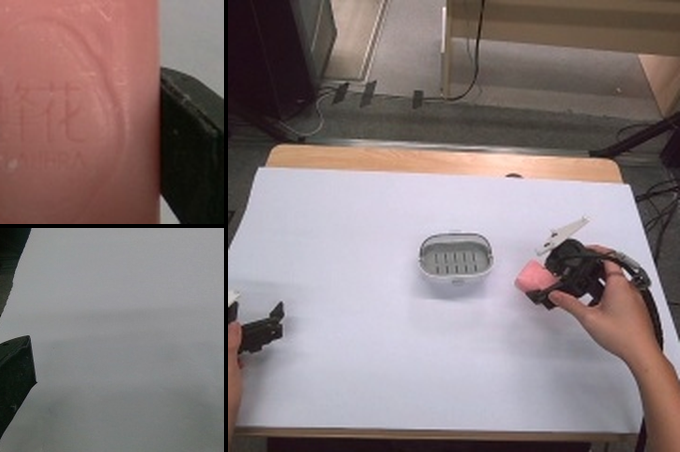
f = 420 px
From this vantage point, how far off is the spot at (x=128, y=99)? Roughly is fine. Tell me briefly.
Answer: 80 millimetres or so.
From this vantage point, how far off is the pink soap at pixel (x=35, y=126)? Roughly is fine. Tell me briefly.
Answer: 75 millimetres or so.
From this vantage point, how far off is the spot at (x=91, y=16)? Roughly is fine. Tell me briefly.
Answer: 77 millimetres or so.
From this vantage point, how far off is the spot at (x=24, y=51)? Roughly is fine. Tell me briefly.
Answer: 74 millimetres or so.
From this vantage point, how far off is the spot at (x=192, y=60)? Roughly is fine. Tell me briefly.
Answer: 163 millimetres or so.
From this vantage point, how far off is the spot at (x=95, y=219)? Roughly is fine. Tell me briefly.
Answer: 80 millimetres or so.
